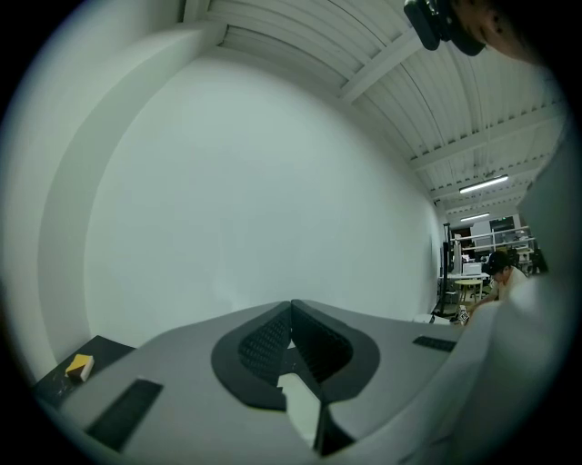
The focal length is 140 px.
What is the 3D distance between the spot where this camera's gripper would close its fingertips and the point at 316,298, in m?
0.556

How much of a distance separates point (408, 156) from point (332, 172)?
9.496 feet

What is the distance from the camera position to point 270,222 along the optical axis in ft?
1.781

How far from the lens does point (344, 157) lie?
0.876 m

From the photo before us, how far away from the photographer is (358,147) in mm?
1029

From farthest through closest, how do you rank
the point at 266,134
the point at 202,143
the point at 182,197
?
the point at 266,134, the point at 202,143, the point at 182,197

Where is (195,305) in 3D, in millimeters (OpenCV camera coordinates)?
(-319, 244, 373)

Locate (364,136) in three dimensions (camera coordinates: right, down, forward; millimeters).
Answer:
(754, -1001, 1151)

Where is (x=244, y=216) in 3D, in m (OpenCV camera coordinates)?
(-0.177, -0.062, 0.497)

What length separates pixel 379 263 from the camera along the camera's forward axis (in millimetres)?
904

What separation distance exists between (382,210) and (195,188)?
1274 mm

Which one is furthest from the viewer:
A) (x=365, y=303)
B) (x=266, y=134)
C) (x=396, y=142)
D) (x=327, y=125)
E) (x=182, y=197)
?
(x=396, y=142)

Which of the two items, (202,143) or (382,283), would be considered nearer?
(202,143)

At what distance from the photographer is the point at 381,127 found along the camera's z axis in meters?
1.637

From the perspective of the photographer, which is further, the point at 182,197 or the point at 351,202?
the point at 351,202

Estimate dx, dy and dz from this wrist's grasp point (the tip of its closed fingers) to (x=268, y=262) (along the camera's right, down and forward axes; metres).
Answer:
(-0.095, 0.059, 0.408)

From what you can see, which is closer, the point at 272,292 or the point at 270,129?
the point at 272,292

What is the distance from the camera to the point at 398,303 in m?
1.032

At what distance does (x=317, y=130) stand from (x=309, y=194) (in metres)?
0.529

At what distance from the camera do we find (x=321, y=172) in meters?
0.731

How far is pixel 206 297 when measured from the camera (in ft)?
1.295

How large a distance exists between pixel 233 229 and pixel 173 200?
0.787 feet

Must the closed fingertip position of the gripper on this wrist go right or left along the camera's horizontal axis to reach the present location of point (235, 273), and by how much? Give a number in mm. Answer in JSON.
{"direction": "left", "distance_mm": 203}

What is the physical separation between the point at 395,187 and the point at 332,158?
1.041 meters

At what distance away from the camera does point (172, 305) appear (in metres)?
0.335

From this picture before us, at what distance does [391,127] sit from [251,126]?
2451 mm

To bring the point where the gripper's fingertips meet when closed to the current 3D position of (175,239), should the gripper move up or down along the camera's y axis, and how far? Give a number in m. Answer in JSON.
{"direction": "up", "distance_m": 0.033}
